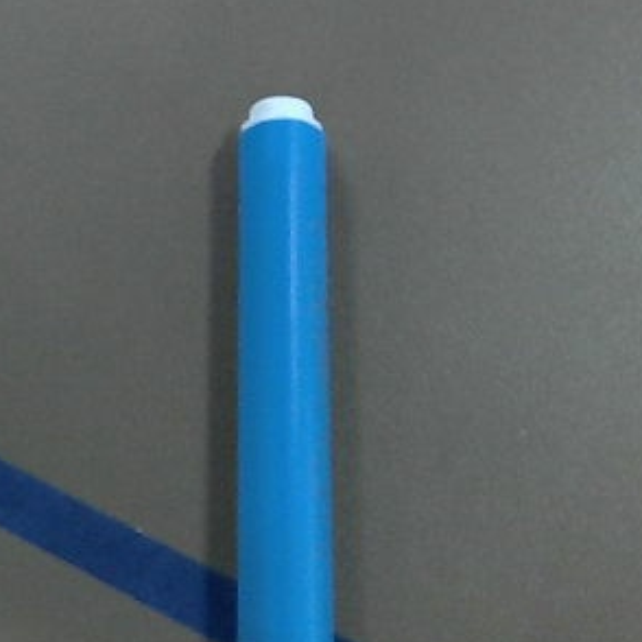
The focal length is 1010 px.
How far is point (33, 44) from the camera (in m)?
0.20
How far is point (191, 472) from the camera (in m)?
0.18
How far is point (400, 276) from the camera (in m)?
0.18
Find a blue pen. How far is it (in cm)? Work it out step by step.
Pixel: (284, 405)
Edges: (239, 400), (328, 400)
Size in the image = 328 - 239 = 89 px
True size ≈ 1.5 cm
Depth = focal length * true size / size in the image = 1010 * 1.5 / 89 = 17.0 cm
